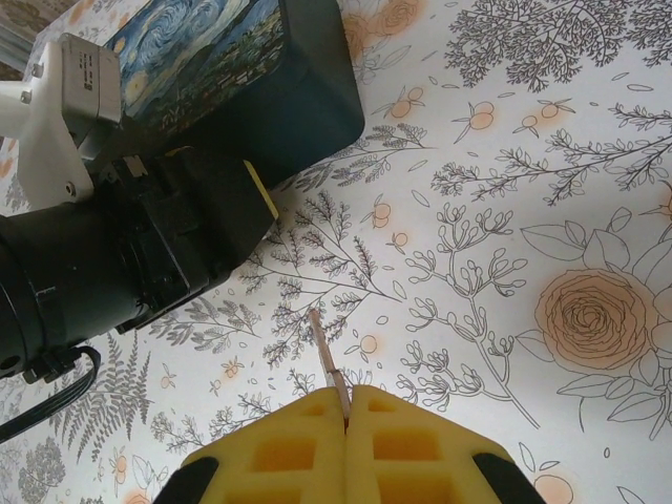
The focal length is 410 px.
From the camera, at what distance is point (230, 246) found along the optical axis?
19.1 cm

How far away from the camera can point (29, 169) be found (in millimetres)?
182

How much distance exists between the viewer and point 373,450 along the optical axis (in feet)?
0.222

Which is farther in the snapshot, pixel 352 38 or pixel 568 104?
pixel 352 38

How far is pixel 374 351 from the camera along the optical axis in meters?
0.202

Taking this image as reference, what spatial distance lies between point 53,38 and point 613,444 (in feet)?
2.667

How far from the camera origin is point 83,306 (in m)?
0.146

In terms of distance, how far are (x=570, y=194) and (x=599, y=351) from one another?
0.210 ft

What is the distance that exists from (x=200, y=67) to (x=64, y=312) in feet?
0.452

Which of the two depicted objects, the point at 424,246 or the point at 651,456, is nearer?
the point at 651,456

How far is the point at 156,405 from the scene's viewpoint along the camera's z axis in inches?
10.97

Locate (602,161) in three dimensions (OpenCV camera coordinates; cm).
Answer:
(10.8, -3.7, 16.7)

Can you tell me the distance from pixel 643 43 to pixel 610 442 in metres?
0.160

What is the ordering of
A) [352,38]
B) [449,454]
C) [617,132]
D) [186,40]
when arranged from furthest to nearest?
[352,38], [186,40], [617,132], [449,454]

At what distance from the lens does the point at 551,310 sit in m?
0.164

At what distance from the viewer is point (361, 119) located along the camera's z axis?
9.28 inches

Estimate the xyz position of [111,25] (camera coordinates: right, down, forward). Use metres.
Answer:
(-0.280, -0.278, 0.499)
